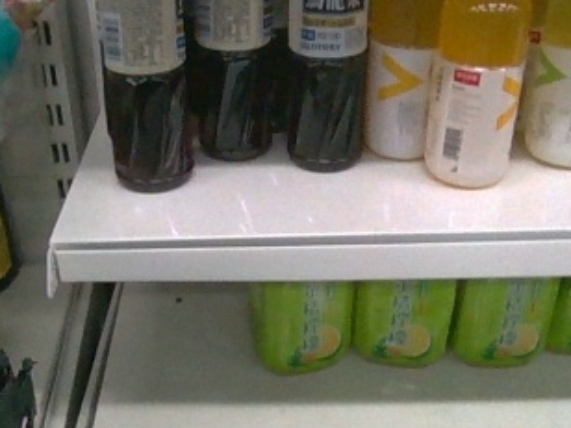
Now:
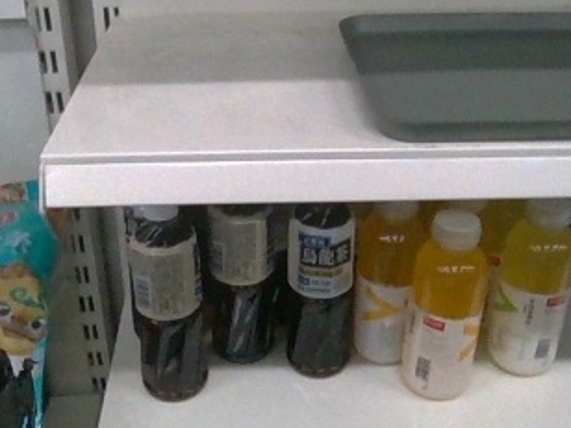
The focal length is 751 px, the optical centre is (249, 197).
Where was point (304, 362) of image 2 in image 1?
[308, 153]
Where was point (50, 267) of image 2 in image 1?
[10, 56]
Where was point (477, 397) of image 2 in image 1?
[515, 188]
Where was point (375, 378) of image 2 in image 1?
[392, 173]
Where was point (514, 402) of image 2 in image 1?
[560, 191]
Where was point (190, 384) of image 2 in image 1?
[171, 172]
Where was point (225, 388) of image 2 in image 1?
[213, 182]
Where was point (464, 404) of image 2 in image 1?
[500, 193]
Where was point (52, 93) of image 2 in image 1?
out of view
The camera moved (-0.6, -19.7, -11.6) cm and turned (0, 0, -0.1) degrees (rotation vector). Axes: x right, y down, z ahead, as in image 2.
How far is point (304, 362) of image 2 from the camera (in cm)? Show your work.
In image 1: (308, 153)
Lens distortion: small
With the camera's turn undone = (308, 153) rotated by (0, 0, 0.1) degrees = (308, 153)
Disparity in y = 153 - 362 = -209 px
Pixels from centre = 153 - 197 = -44 px
Depth = (focal length × move down - pixels from centre × move ahead) / disparity = (751 × (-19.7) - (-44) × (-11.6)) / (-209) = (-14794.7 - 510.4) / (-209) = -15305.1 / (-209) = 73.2 cm
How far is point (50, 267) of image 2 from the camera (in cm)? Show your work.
In image 1: (10, 56)
Lens distortion: small
With the camera's turn undone = (10, 56) rotated by (0, 0, 0.1) degrees = (10, 56)
Disparity in y = 56 - 267 = -211 px
Pixels from centre = 56 - 197 = -141 px
Depth = (focal length × move down - pixels from centre × move ahead) / disparity = (751 × (-19.7) - (-141) × (-11.6)) / (-211) = (-14794.7 - 1635.6) / (-211) = -16430.3 / (-211) = 77.9 cm
